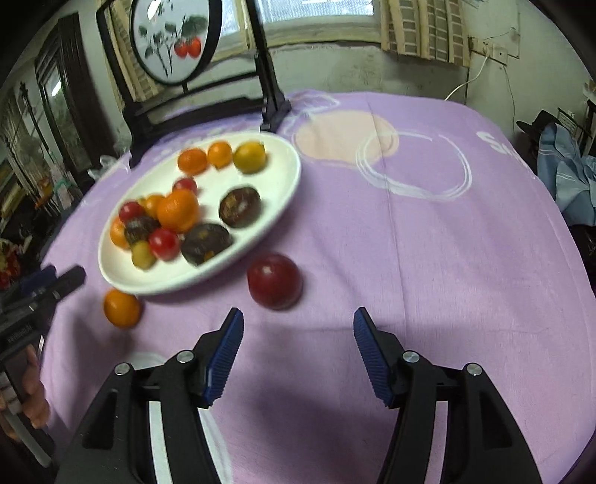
From the dark red tomato seen at [274, 278], how far is the white plate seen at [276, 184]?
roughly 5.1 inches

Tell me if the dark red tomato seen at [274, 278] is wider than 2.6 inches.
no

Let me know the depth of the white plate seen at [276, 184].
roughly 9.3 inches

What's the length of the vector from the dark brown round fruit seen at [205, 241] to the orange seen at [178, 210]?
roughly 2.3 inches

Which lies at the greater depth: the dark brown round fruit seen at [205, 241] or the orange seen at [178, 210]?
the orange

How far away from the viewer does the dark red tomato seen at [274, 278] sit?
roughly 5.6 inches

